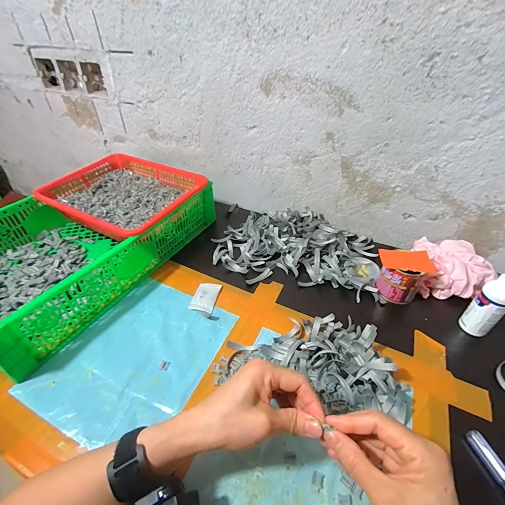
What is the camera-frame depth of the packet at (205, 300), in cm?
49.8
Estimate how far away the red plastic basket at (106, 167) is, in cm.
62.0
